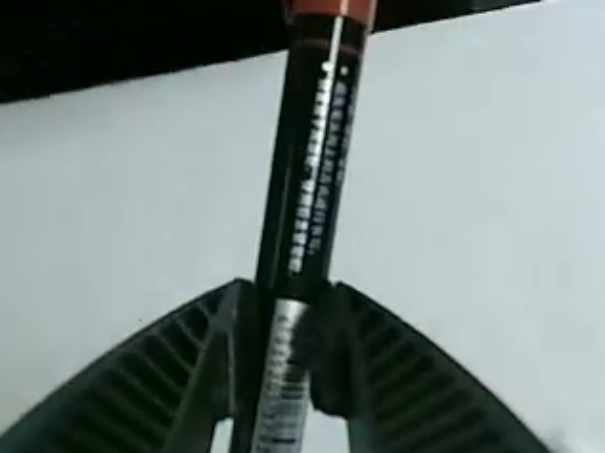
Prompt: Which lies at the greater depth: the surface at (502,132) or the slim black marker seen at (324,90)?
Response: the surface at (502,132)

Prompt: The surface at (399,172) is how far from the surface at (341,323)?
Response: 287 mm

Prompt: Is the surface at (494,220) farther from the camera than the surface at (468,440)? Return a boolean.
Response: true

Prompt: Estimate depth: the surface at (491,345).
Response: 373 mm

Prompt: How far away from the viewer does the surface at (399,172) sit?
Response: 409 mm

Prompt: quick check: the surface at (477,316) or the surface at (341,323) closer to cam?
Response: the surface at (341,323)

